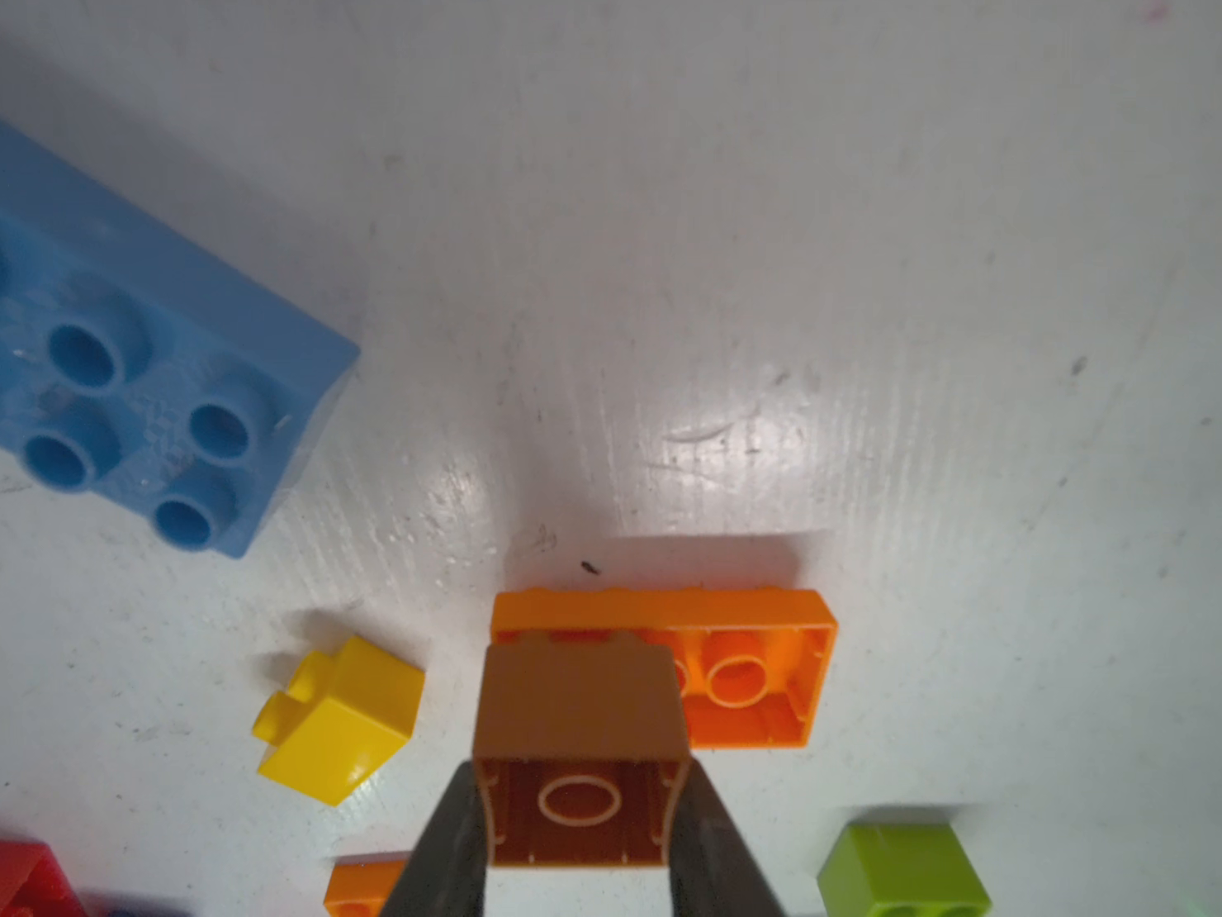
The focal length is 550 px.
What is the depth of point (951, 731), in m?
0.135
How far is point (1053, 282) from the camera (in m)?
0.082
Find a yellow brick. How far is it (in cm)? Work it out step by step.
Position in the image: (333, 725)
Endpoints: (300, 791), (377, 647)
Size in the image = √((377 - 300)² + (791 - 647)²) = 163 px
Actual size ≈ 3.4 cm
Depth = focal length · actual size / size in the image = 550 · 3.4 / 163 = 11.5 cm
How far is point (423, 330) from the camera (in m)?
0.085
